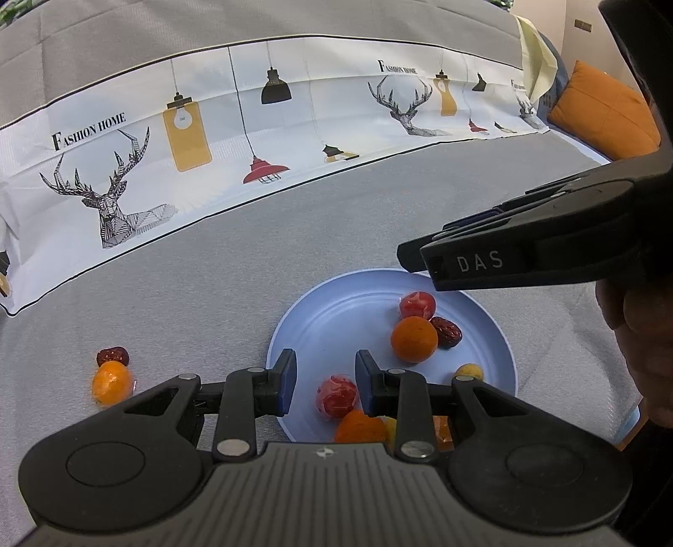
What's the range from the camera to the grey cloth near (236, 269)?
334 mm
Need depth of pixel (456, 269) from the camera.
111 mm
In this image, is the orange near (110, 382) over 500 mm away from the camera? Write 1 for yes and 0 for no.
0
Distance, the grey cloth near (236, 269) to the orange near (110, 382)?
180 mm
